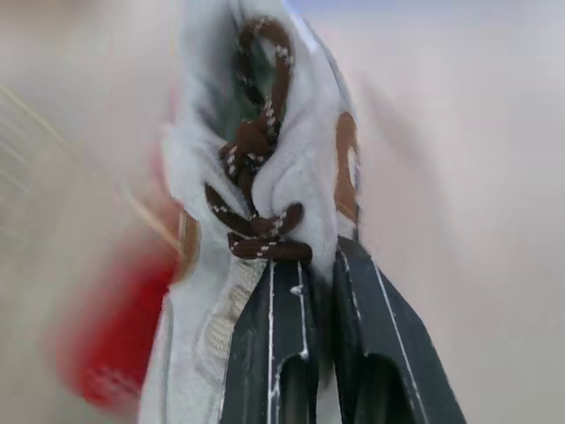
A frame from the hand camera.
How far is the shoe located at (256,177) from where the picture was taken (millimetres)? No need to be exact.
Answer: 81 millimeters
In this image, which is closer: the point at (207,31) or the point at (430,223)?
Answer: the point at (207,31)
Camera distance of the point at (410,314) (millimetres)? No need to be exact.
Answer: 66 millimeters
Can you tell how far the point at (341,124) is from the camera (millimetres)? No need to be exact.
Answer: 92 millimeters
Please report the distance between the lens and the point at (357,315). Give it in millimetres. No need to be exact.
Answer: 65 millimeters
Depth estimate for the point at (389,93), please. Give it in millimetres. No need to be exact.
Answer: 227 millimeters
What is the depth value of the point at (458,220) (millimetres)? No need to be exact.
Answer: 178 millimeters
